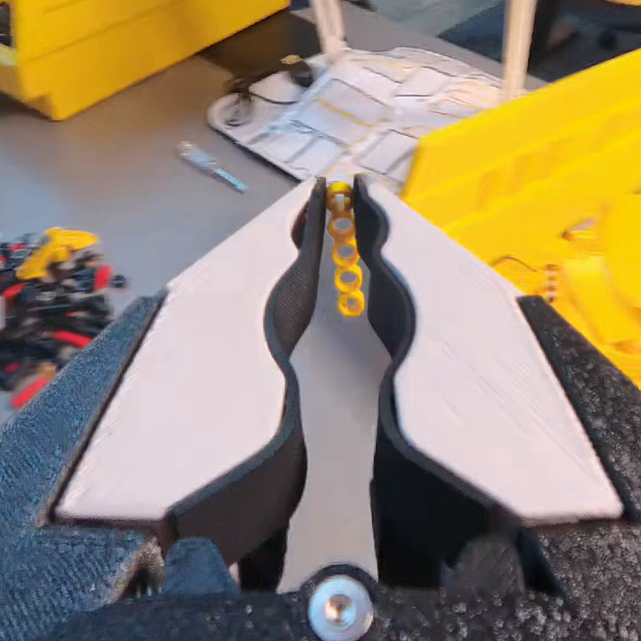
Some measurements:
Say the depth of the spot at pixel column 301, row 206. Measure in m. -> 0.12 meters
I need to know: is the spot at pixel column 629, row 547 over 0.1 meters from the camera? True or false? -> False
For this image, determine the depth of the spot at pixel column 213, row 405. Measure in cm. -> 8 centimeters
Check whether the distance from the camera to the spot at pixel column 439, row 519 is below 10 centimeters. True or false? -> True
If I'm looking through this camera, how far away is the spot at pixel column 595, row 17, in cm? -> 212 centimeters
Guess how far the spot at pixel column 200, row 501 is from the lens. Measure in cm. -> 7 centimeters
